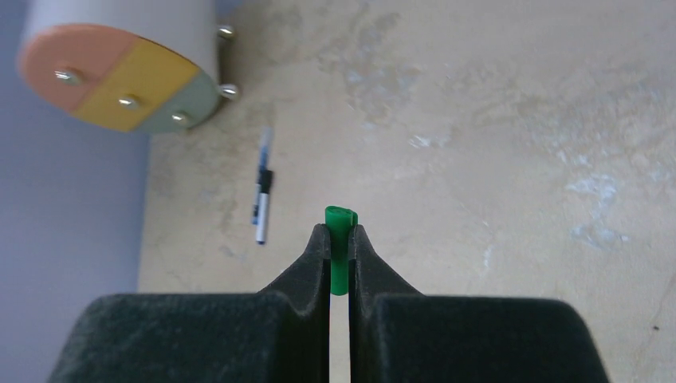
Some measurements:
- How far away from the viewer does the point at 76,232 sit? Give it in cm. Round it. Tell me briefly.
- The depth of the point at 76,232 is 64 cm.
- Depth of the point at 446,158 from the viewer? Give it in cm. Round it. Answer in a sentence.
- From the lens, the point at 446,158 is about 34 cm away.
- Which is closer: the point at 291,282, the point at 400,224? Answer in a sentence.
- Of the point at 291,282 and the point at 400,224, the camera is closer to the point at 291,282.
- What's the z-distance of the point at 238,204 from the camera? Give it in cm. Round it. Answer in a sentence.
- As far as I can tell, the point at 238,204 is 53 cm from the camera.
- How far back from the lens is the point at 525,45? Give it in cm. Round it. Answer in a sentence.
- The distance from the camera to the point at 525,45 is 31 cm.
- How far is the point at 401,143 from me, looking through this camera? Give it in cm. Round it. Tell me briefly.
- The depth of the point at 401,143 is 38 cm.
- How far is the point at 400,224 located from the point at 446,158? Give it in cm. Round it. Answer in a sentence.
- From the point at 400,224 to the point at 446,158 it is 8 cm.
